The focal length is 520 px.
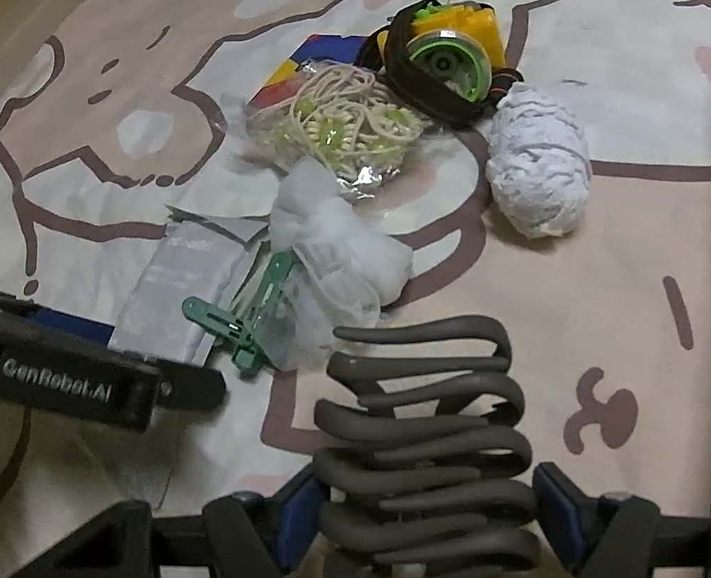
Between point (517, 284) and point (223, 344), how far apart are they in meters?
0.136

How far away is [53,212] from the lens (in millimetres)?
338

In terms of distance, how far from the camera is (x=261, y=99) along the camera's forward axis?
0.327m

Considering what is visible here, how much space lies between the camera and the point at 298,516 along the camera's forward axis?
11.0 cm

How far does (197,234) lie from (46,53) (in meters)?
0.381

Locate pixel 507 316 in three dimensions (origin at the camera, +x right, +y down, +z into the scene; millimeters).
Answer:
(64, 11, 214)

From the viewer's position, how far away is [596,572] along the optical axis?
60 millimetres

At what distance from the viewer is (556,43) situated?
11.78 inches

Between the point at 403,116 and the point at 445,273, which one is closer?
the point at 445,273

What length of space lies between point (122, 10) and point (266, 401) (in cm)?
48.5

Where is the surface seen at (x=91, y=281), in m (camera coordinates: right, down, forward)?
(-0.162, -0.008, 0.292)

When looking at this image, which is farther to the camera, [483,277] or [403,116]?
[403,116]

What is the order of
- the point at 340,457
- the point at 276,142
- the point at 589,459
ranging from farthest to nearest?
1. the point at 276,142
2. the point at 589,459
3. the point at 340,457

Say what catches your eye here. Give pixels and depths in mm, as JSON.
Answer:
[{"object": "dark coiled clip", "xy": [427, 454], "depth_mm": 121}]

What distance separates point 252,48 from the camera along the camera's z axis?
1.258ft

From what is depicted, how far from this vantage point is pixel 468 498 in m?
0.117

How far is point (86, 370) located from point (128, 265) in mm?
157

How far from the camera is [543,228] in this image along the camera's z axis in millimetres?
214
